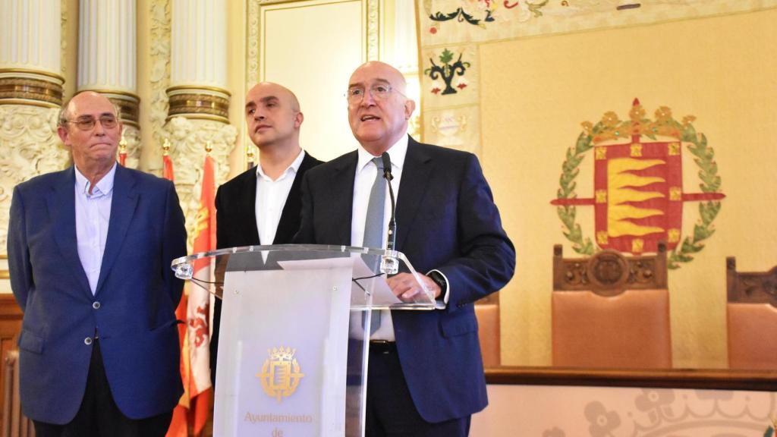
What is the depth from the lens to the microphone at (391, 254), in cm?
212.1
